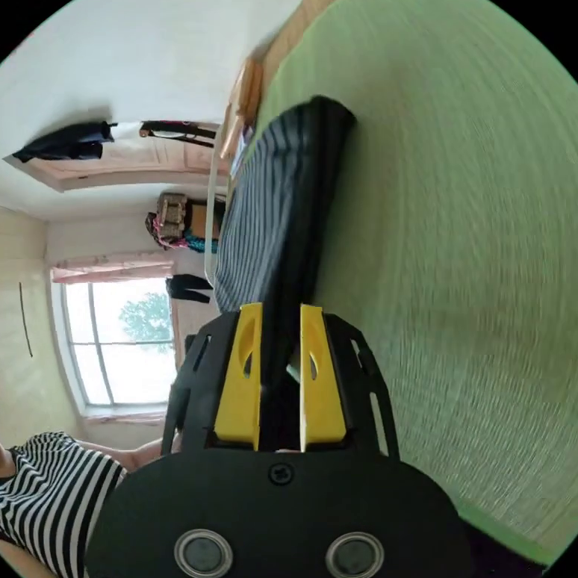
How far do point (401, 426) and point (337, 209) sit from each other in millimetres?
235

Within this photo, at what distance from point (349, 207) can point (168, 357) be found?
13.777ft

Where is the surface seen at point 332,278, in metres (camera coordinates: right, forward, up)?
(0.051, 0.246, 0.012)

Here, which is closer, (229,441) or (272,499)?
(272,499)

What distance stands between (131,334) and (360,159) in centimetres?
428.8

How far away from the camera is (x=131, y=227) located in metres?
2.795

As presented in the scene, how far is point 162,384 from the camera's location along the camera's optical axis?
3.429 m

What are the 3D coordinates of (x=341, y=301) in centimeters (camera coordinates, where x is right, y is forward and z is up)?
(5.8, 23.0, -1.3)

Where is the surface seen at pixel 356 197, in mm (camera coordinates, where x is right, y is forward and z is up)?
(73, 213, 100)

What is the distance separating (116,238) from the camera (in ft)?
8.901

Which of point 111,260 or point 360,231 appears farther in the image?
point 111,260

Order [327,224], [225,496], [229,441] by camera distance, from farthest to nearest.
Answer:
[327,224] > [229,441] > [225,496]

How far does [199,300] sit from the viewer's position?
3.339 m

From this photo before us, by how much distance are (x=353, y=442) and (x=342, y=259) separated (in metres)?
0.201

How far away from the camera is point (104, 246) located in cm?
263.7

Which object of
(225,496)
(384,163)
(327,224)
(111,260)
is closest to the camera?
(225,496)

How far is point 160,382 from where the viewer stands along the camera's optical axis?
3.411m

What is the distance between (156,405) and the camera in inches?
132.48

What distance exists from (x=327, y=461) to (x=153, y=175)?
2.740 meters

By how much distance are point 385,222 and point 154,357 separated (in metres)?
4.317

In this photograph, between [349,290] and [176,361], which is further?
[176,361]

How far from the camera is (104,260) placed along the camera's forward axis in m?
2.654

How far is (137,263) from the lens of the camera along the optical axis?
9.440ft
